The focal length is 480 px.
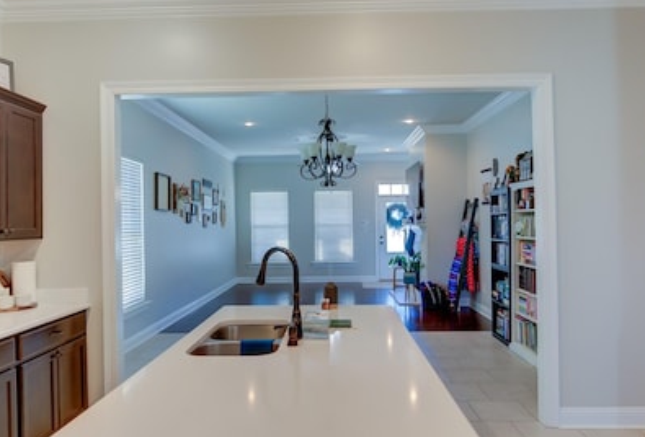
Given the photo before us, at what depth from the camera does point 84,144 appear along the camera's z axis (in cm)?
325

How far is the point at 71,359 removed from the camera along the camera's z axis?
9.67 ft

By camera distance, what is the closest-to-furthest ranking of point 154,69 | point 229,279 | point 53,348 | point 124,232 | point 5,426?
point 5,426, point 53,348, point 154,69, point 124,232, point 229,279

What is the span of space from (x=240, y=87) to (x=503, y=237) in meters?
3.71

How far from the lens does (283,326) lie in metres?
2.52

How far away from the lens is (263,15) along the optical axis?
10.8ft

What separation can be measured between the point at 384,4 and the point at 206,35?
122cm

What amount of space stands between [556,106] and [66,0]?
3.38 metres

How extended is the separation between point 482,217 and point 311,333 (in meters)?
5.08

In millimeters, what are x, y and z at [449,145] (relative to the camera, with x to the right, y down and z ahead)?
(1931, -1108, 7512)

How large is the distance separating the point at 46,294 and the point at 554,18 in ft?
12.9

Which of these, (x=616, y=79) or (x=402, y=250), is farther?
(x=402, y=250)

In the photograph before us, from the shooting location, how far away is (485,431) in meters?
3.23

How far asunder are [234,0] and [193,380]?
8.48 feet

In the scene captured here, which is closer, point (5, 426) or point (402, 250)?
point (5, 426)

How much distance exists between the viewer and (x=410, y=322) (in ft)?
21.4

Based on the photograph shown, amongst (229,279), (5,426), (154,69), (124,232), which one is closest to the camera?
(5,426)

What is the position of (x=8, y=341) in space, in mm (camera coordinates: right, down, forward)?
(-1600, 629, 2364)

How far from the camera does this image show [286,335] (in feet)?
7.43

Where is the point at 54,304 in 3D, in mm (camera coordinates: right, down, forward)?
(-1818, 582, 3163)

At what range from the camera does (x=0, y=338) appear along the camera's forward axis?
7.52 feet

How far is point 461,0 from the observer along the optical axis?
3.28m

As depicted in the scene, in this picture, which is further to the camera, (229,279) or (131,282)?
(229,279)
